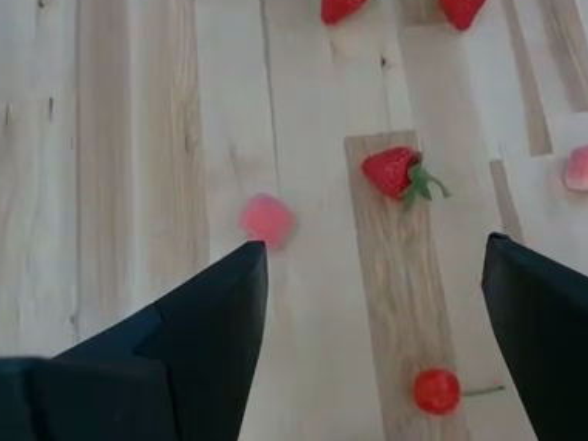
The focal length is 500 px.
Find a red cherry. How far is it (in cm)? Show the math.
Location: (435, 383)
Opposite edges: (412, 392), (460, 392)
Span in pixels = 460 − 412 = 48 px
Real span ≈ 2.5 cm
Distance = focal length × real span / span in pixels = 500 × 2.5 / 48 = 26.0 cm
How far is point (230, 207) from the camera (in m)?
0.303
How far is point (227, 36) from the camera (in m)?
0.333
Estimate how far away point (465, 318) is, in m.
0.291
